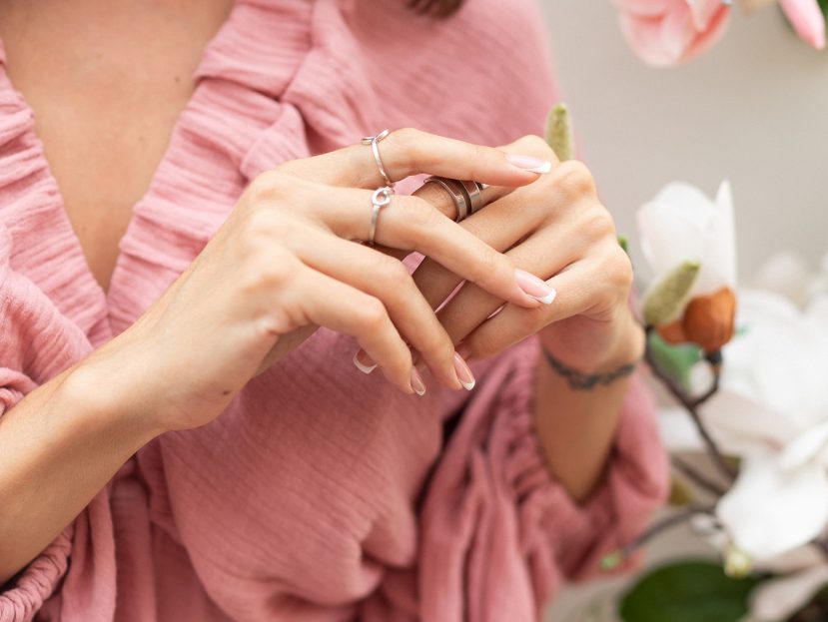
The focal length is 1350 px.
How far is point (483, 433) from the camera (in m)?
0.590
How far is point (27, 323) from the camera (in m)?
0.448
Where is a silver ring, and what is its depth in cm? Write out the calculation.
Pixel: (377, 155)
Endpoints: (374, 136), (392, 191)
Apparent size = sqrt((392 - 374)**2 + (191 - 136)**2) = 58 px
True size ~ 1.8 cm
Depth = focal length * true size / apparent size = 1350 * 1.8 / 58 = 41.9 cm
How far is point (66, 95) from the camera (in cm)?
49.5
